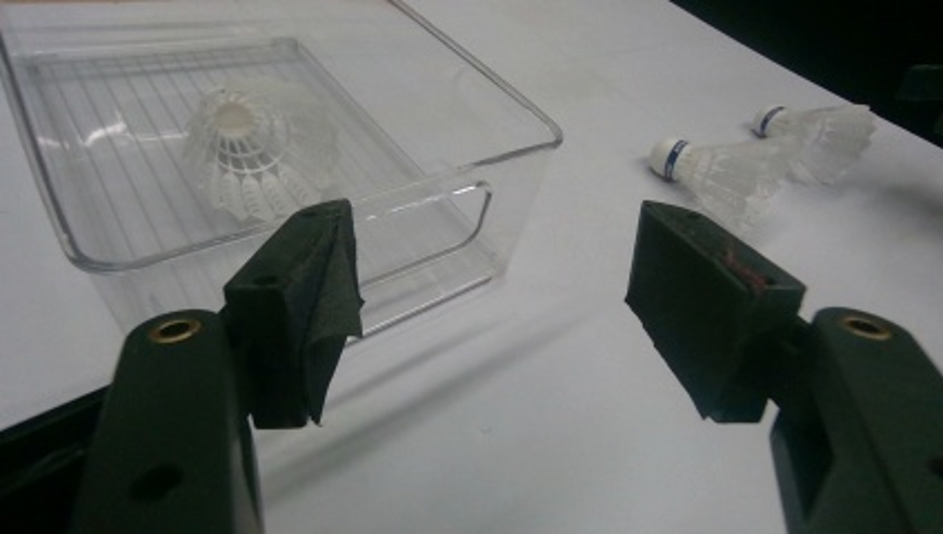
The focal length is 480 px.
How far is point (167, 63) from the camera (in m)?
0.294
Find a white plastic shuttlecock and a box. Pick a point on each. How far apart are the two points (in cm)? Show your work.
White plastic shuttlecock: pixel (261, 152), depth ≈ 24.3 cm
Box: pixel (441, 143), depth ≈ 30.1 cm
Gap across the image ≈ 8.9 cm
Depth gap = 30.1 - 24.3 = 5.8 cm
Distance = √(gap across the image² + depth gap²) = √(8.9² + 5.8²) = 10.6 cm
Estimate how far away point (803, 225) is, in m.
0.333
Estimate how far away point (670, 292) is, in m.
0.094
